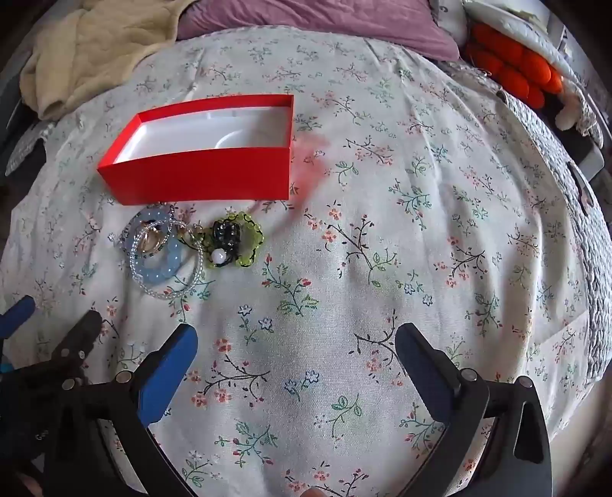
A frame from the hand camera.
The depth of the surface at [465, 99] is 0.27m.
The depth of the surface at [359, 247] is 0.18m.
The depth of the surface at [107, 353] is 0.14m.
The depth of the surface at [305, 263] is 0.18m.
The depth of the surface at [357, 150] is 0.22m.
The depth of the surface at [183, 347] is 0.09m.
